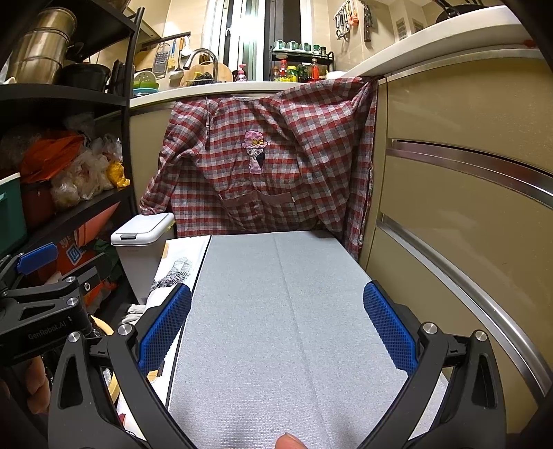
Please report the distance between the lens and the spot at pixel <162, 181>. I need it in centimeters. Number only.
69.8
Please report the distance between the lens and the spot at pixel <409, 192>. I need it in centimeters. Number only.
34.7
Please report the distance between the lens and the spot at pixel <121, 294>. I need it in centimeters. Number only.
62.6
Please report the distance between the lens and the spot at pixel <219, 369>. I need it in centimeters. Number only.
24.2
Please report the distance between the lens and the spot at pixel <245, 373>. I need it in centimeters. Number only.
24.0
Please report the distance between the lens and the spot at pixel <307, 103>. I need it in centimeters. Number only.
53.1
